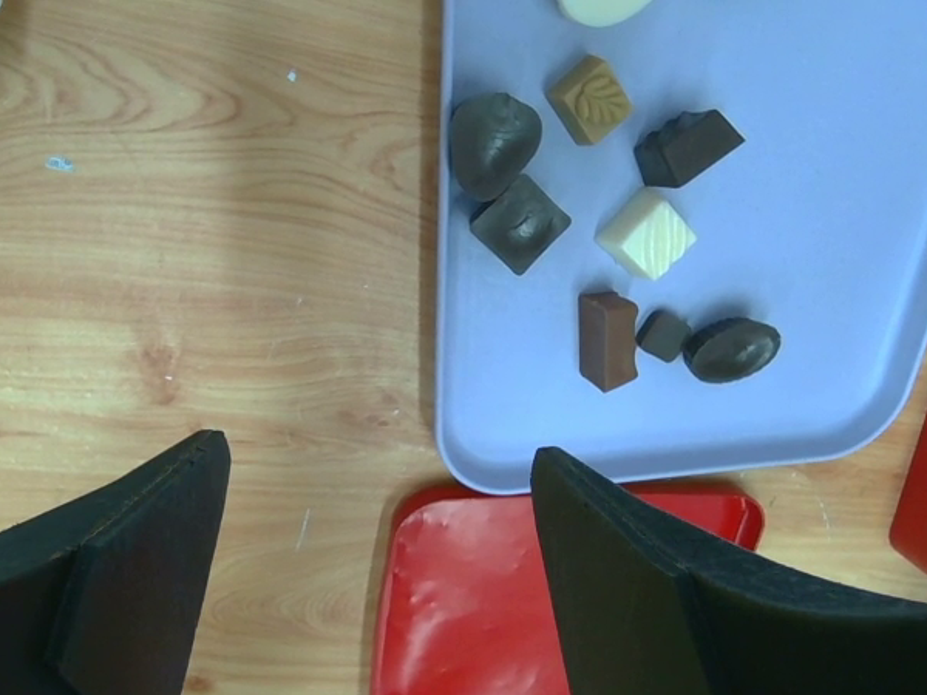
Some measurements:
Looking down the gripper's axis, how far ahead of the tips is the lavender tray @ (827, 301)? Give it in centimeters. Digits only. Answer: 13.0
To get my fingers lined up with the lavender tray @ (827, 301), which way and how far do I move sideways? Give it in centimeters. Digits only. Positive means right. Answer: 19.2
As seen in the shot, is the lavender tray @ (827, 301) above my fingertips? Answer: yes
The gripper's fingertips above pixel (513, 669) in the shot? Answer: yes
